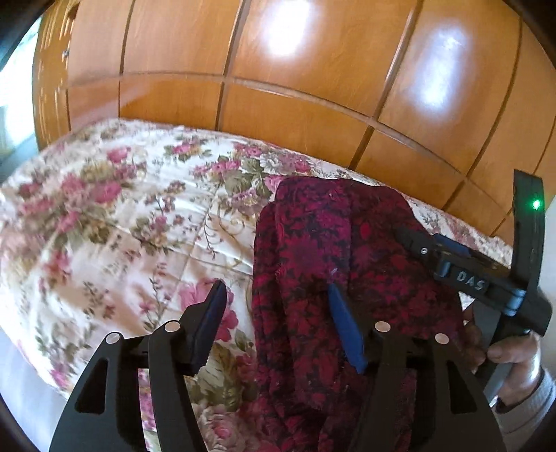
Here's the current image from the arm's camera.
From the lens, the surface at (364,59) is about 13.6 inches away.
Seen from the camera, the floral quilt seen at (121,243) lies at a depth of 8.2 inches.
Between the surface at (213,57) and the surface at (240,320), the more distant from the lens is the surface at (213,57).
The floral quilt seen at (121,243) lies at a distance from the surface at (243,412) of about 8.8 inches.
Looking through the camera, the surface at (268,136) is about 20.8 inches away.
